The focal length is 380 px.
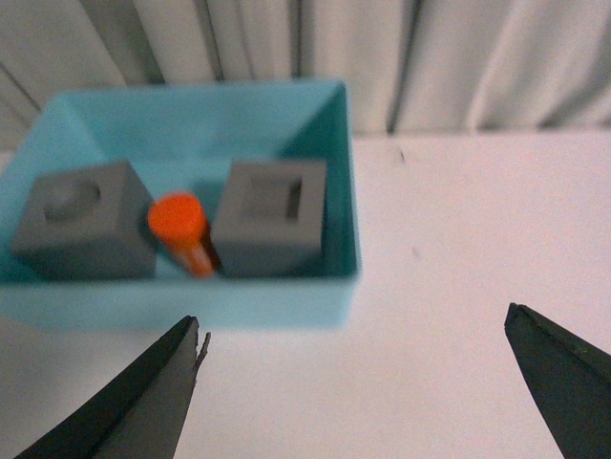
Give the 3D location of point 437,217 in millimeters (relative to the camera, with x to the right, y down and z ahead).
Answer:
(139, -17, 402)

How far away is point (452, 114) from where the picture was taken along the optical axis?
47.0 centimetres

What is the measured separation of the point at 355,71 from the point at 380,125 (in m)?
0.088

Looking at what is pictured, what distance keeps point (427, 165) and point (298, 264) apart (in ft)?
0.697

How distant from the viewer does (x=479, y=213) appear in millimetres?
401

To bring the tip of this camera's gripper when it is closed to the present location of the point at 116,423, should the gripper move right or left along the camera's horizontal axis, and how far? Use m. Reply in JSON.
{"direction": "left", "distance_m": 0.040}

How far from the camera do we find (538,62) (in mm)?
412

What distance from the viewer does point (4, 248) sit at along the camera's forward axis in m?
0.330

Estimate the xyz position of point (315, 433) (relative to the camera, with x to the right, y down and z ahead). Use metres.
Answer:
(0.007, 0.156, 0.296)

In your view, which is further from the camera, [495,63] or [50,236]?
[495,63]

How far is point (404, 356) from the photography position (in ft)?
1.065

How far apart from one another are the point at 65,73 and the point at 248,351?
0.362 m

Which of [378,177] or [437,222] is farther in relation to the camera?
[378,177]

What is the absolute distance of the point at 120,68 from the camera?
428mm

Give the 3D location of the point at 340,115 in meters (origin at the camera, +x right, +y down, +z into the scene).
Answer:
(0.035, -0.120, 0.384)

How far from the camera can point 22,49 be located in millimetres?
391

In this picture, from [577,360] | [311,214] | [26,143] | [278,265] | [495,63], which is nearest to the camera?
[577,360]

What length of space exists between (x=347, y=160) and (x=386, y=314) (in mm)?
143

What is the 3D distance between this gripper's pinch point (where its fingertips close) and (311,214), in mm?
213

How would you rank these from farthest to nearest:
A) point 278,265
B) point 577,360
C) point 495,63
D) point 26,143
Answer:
1. point 495,63
2. point 26,143
3. point 278,265
4. point 577,360

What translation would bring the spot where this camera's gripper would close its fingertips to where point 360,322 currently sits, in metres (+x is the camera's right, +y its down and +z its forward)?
(0.041, 0.058, 0.243)

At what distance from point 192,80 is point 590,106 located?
0.476m

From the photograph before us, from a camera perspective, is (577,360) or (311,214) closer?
(577,360)

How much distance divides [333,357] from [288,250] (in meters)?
0.103

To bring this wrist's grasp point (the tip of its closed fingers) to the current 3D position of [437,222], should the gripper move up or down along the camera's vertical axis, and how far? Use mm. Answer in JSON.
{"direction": "up", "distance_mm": 35}

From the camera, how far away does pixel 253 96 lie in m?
0.409

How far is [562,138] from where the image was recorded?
451 millimetres
